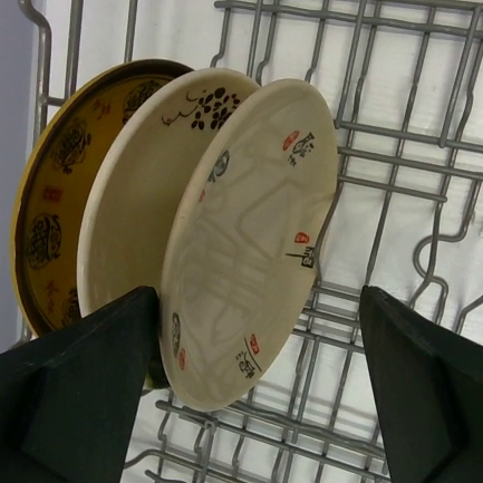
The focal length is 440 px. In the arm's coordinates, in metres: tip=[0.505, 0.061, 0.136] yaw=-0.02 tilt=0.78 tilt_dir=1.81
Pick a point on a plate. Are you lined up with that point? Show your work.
Plate: at (240, 258)
Spot straight below the gripper: (314, 247)
Error right in the picture ≈ -0.027 m
Error up in the picture ≈ 0.002 m
Picture right, in the arm's axes = (cos(yaw), sin(yaw)) = (cos(-0.02), sin(-0.02)) = (1.000, -0.020)
Picture up, in the arm's axes = (-sin(yaw), cos(yaw)) = (0.020, 1.000)
Move = error right × picture right + error up × picture up = -0.027 × (1.000, -0.020) + 0.002 × (0.020, 1.000) = (-0.027, 0.003) m
New position = tip + move = (0.505, 0.061) + (-0.027, 0.003) = (0.478, 0.064) m
Length of the move = √((-0.027)² + 0.003²) = 0.027 m
Lined up (within 0.02 m)? 0.027 ≥ 0.02, so no
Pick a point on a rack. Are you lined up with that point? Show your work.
Rack: at (475, 89)
Spot straight below the gripper: (314, 247)
Error right in the picture ≈ 0.086 m
Error up in the picture ≈ 0.087 m
Picture right, in the arm's axes = (cos(yaw), sin(yaw)) = (cos(-0.02), sin(-0.02)) = (1.000, -0.020)
Picture up, in the arm's axes = (-sin(yaw), cos(yaw)) = (0.020, 1.000)
Move = error right × picture right + error up × picture up = 0.086 × (1.000, -0.020) + 0.087 × (0.020, 1.000) = (0.088, 0.085) m
New position = tip + move = (0.505, 0.061) + (0.088, 0.085) = (0.593, 0.146) m
Length of the move = √(0.088² + 0.085²) = 0.122 m
Lined up (within 0.02 m)? 0.122 ≥ 0.02, so no
